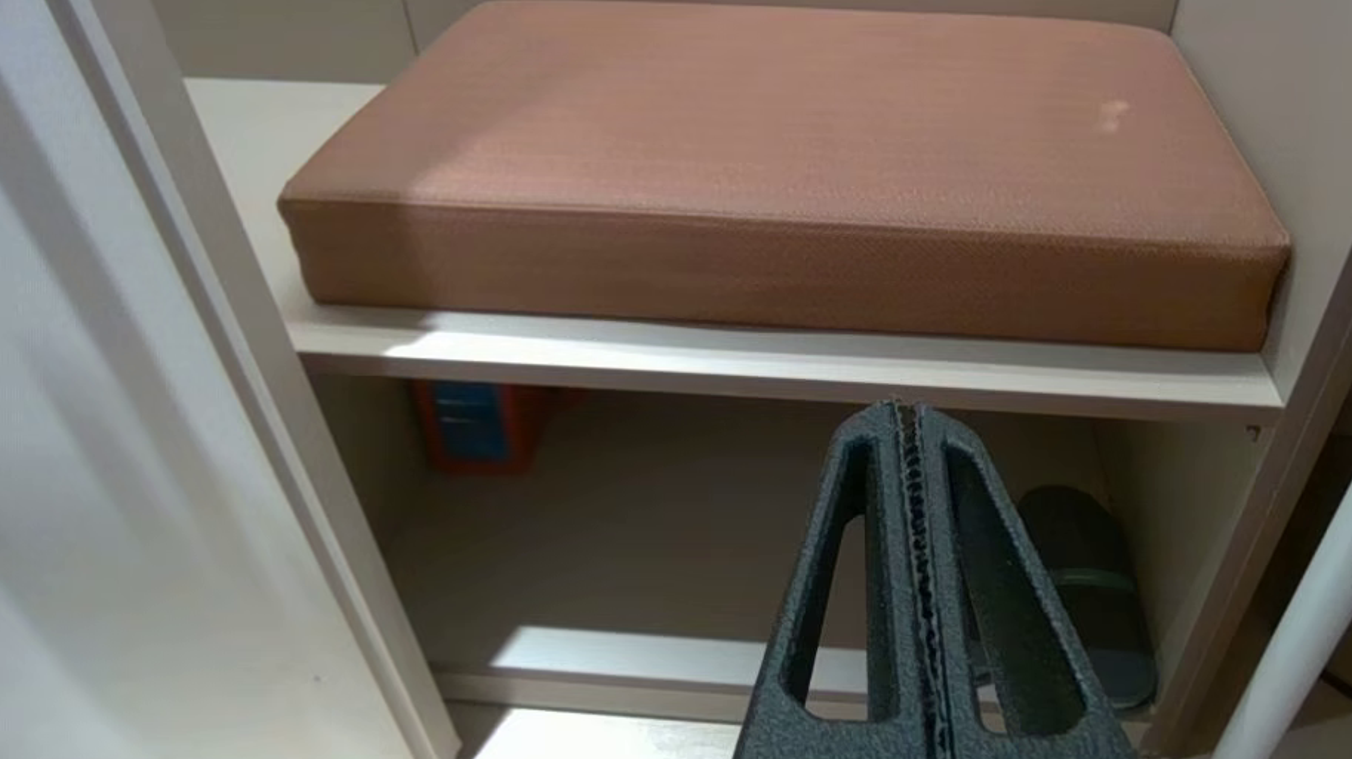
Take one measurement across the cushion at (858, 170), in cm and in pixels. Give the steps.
Physical size ≈ 65.8 cm
Endpoints: (326, 142), (1264, 192)
Size in the image = √((1264 − 326)² + (192 − 142)²) = 939 px
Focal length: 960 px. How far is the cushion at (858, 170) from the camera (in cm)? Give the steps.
Depth = focal length × physical size / size in the image = 960 × 65.8 / 939 = 67.3 cm
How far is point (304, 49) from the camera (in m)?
0.98
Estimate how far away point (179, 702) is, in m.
0.77
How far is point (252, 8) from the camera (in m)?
0.96
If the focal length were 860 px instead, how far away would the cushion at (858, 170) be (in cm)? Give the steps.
Depth = focal length × physical size / size in the image = 860 × 65.8 / 939 = 60.3 cm
